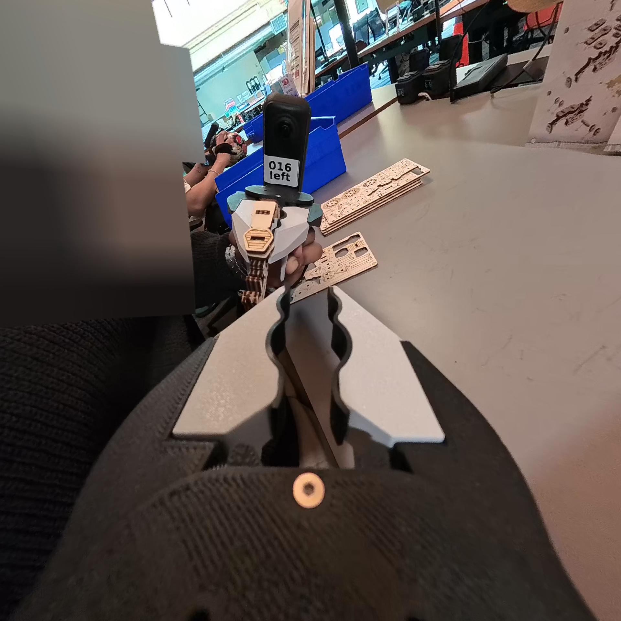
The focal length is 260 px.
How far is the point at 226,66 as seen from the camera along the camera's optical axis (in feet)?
15.232

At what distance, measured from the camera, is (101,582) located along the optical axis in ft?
0.129

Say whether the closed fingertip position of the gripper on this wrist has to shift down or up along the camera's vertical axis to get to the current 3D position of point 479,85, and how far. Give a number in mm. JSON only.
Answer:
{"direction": "up", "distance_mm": 434}

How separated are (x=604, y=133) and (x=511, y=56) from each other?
53.0cm

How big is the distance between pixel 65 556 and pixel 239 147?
1391 millimetres

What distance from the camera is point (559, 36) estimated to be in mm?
274

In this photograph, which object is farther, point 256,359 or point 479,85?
point 479,85

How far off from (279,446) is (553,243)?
0.292m

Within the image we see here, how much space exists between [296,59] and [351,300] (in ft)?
4.742

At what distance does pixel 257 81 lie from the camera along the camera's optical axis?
462.5 cm

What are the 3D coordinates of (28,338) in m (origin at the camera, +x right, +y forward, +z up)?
(-0.183, 0.169, -0.018)

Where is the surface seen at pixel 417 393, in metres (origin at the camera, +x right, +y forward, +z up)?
(0.030, 0.074, -0.023)

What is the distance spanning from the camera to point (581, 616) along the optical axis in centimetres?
3.9

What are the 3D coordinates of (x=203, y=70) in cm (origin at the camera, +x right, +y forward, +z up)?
(-190.3, 463.9, 427.6)

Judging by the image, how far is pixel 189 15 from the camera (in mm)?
4234

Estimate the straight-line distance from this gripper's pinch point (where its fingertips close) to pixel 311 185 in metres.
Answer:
0.487

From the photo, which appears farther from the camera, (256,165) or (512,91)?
(256,165)

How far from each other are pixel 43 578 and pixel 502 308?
0.262 meters

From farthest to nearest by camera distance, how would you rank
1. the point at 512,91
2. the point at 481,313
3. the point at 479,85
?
the point at 479,85
the point at 512,91
the point at 481,313

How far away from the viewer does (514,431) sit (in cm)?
15.4

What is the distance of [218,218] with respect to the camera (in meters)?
1.064

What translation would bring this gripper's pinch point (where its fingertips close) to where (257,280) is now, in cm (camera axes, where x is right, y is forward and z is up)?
(-3.3, 1.0, 0.4)

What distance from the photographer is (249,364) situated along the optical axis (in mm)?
83

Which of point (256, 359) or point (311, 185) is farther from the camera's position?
point (311, 185)

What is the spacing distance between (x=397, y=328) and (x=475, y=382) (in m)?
0.076

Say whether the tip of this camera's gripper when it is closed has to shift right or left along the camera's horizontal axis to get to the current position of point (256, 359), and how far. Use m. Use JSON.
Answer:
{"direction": "left", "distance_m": 0.017}

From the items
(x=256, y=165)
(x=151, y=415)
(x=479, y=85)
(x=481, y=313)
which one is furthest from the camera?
(x=256, y=165)
